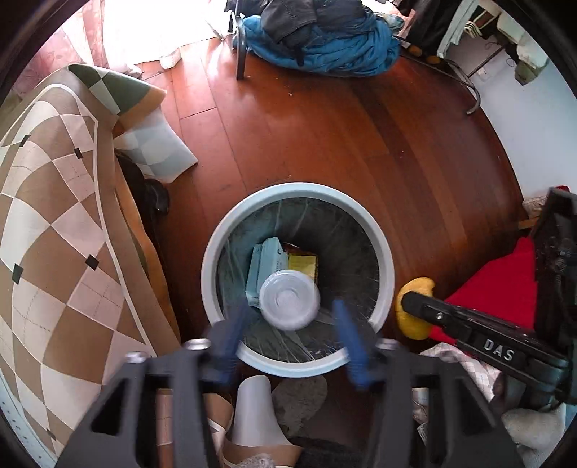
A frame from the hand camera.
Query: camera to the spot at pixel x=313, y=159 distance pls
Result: 59.6 cm
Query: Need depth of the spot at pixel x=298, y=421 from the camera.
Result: 40.5 cm
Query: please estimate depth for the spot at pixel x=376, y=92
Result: 70.1 cm
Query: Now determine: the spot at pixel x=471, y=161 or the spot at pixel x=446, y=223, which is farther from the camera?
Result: the spot at pixel x=471, y=161
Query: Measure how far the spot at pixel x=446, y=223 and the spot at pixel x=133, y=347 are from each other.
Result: 90.9 cm
